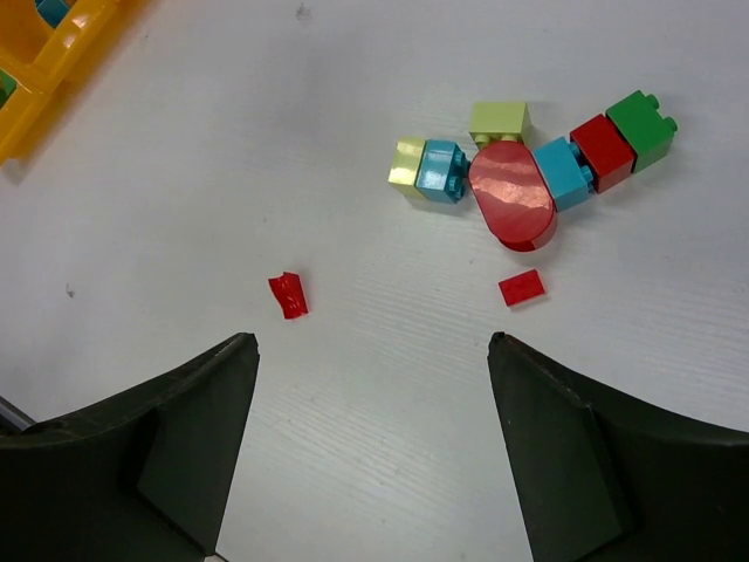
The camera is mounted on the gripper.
(1) Compared with 3 inches, is the red half-round narrower?
1: No 2: Yes
Solution: 2: Yes
(2) Taking the dark green brick at column 648, row 131 as the starting point, is the small red brick at column 521, row 287 up or down in the frame?
1: down 2: up
Solution: 1: down
(3) To move the dark green brick at column 648, row 131 onto the spot where the red half-round at column 516, row 204 is, which way and how far in camera left/right, up/down and forward/back?
1: right by 2.4 inches / down by 1.3 inches / forward by 0.9 inches 2: left by 2.4 inches / down by 1.3 inches / forward by 0.9 inches 3: left by 2.4 inches / up by 1.3 inches / forward by 0.9 inches 4: right by 2.4 inches / up by 1.3 inches / forward by 0.9 inches
Solution: 2: left by 2.4 inches / down by 1.3 inches / forward by 0.9 inches
